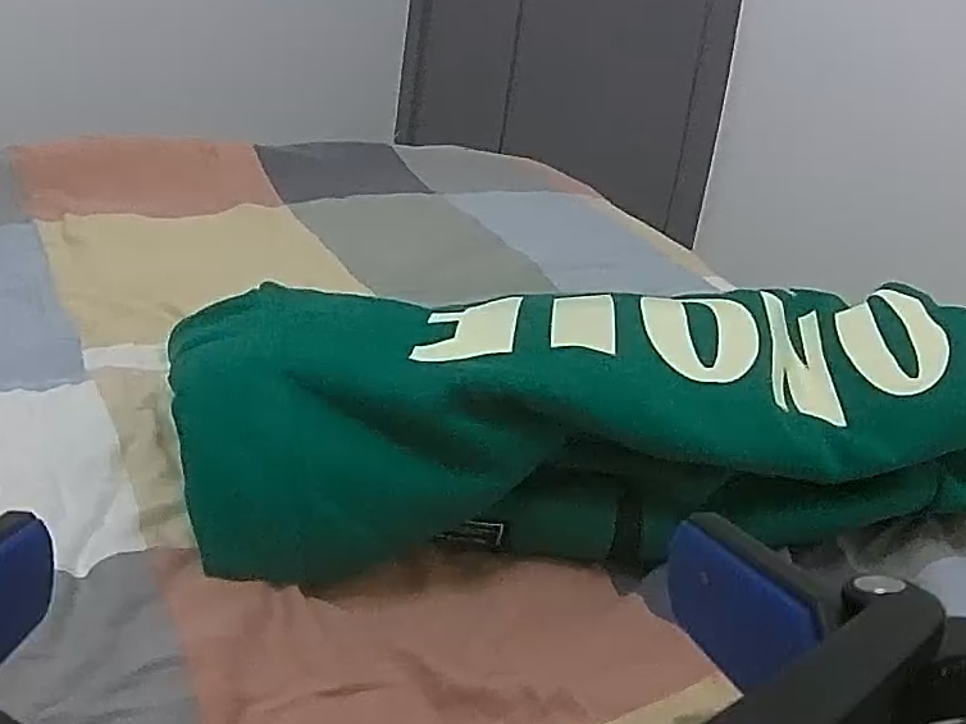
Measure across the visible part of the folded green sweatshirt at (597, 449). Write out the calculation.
Real size ≈ 14.9 cm
Edge pixels: (590, 294), (603, 567)
Size in the image = √((603 − 590)² + (567 − 294)²) = 273 px
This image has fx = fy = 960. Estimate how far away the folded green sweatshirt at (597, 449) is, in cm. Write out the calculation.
Distance from the camera = focal length × real size / size in the image = 960 × 14.9 / 273 = 52.4 cm
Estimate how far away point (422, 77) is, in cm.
208.9
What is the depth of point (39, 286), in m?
0.76
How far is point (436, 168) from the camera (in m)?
1.07
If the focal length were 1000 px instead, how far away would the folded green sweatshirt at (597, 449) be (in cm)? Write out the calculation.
Distance from the camera = focal length × real size / size in the image = 1000 × 14.9 / 273 = 54.6 cm
